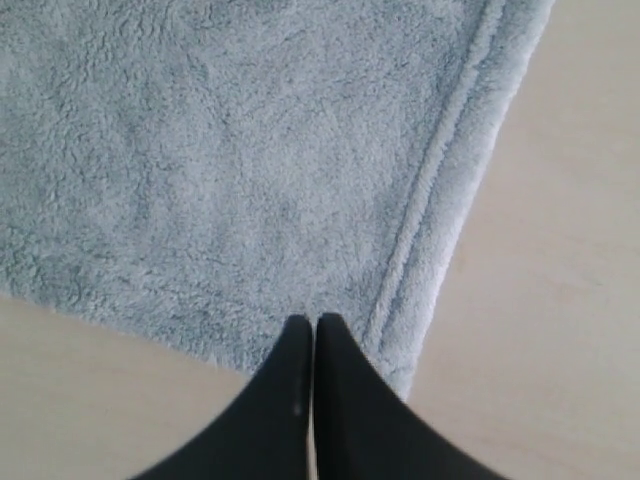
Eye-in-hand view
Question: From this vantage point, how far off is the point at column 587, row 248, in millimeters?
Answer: Maybe 188 mm.

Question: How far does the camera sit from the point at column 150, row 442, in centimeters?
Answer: Approximately 18.8 cm.

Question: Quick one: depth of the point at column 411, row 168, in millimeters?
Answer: The camera is 182 mm from the point at column 411, row 168.

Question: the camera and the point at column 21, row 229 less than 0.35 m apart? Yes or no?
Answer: Yes.

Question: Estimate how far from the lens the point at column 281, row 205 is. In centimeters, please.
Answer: Maybe 18.1 cm.

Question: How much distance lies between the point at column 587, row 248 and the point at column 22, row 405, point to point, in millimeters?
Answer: Around 219 mm, point to point.

